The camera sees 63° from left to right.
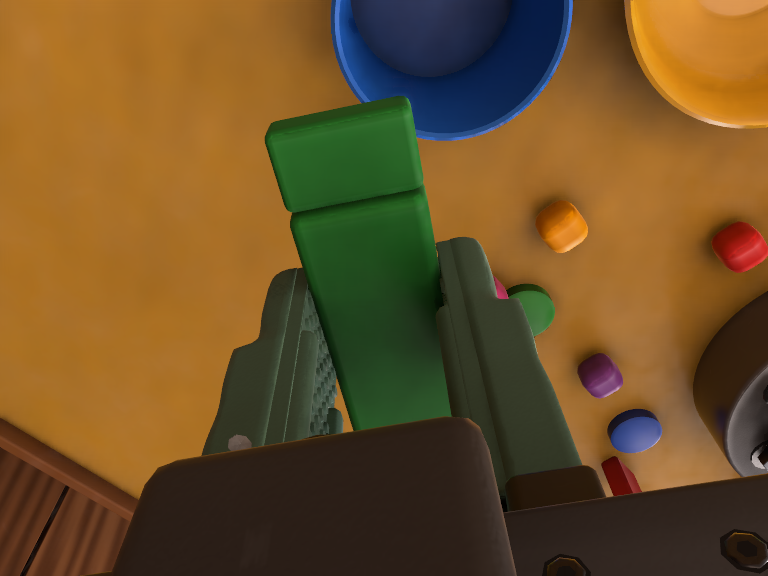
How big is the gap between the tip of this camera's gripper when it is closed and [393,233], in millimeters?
29

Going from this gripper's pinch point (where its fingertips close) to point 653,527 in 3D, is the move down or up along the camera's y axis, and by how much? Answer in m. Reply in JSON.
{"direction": "down", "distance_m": 0.022}

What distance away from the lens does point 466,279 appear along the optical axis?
0.432 ft

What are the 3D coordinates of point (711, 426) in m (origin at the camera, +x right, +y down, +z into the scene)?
(0.216, 0.092, 0.415)

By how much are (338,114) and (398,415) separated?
3.04 inches

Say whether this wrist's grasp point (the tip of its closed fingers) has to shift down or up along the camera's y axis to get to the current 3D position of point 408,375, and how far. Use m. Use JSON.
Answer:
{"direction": "down", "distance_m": 0.018}

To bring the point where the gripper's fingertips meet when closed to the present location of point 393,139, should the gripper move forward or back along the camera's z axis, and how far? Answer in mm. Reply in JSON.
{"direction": "back", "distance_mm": 34}

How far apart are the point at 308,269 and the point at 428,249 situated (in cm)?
2.7

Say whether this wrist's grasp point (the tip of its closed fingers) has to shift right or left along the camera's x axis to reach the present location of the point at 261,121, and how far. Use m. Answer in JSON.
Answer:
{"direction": "left", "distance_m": 0.064}

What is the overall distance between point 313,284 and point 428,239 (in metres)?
0.027

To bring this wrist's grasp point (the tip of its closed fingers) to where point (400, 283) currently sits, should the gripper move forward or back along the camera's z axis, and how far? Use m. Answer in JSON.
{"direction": "back", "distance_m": 0.019}

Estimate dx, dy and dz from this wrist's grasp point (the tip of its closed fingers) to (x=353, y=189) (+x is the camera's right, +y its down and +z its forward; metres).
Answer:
(-0.006, -0.023, -0.029)

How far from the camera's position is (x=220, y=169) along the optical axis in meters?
0.341

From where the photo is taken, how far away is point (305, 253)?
135mm

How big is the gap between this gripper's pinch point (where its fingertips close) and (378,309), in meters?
0.015

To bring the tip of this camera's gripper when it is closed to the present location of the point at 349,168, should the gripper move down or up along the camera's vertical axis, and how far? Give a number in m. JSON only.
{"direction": "up", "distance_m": 0.027}

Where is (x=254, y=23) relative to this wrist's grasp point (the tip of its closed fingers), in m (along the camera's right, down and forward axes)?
(-0.062, -0.131, 0.144)

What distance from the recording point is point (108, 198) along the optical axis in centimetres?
34.9

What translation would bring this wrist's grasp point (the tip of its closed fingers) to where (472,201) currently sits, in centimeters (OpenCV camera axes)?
(5.0, -5.2, 19.7)

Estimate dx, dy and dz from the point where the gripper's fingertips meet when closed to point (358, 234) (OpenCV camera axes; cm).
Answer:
(-0.5, -1.4, -2.5)
